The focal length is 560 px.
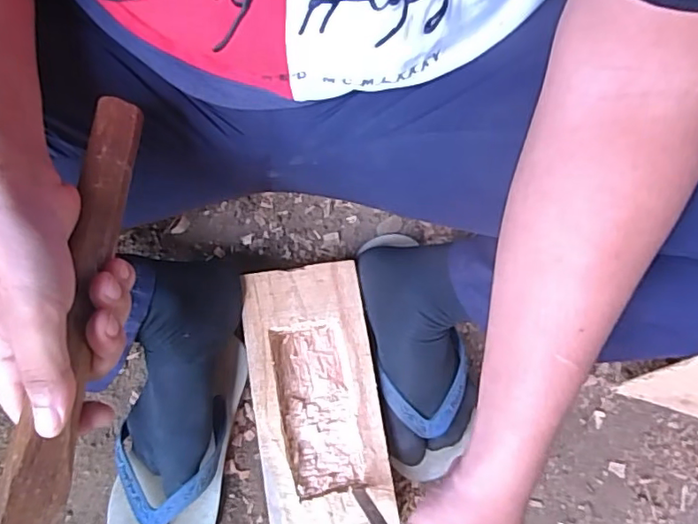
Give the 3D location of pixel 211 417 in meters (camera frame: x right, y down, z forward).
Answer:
(-0.129, 0.145, 0.501)

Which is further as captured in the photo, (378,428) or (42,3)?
(378,428)

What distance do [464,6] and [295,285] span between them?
0.299 metres

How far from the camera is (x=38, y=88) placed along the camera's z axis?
284 mm

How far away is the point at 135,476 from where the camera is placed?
19.28 inches

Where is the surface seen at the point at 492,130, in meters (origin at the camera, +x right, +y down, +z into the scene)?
(0.079, -0.074, 0.344)

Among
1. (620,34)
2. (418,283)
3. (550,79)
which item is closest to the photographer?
(620,34)

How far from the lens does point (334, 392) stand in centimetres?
54.0

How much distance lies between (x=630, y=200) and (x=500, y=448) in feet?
0.465

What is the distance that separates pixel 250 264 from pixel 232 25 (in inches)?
12.86

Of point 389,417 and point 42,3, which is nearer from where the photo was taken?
point 42,3

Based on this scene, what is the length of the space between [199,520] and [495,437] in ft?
1.060

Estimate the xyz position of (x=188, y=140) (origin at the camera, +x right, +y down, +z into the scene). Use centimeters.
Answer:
(-10.7, -7.9, 36.5)

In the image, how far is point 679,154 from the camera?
0.266 meters

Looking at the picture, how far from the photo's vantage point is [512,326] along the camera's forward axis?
12.24 inches

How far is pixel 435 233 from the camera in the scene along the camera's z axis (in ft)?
2.089

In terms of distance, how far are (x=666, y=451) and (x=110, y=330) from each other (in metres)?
0.571

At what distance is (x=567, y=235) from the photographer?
28.5 cm

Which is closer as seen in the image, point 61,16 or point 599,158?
point 599,158

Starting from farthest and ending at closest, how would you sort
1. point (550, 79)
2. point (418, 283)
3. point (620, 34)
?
point (418, 283) → point (550, 79) → point (620, 34)

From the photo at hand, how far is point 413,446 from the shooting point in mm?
534

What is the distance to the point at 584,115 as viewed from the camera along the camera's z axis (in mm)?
280

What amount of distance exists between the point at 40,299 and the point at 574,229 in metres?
0.243
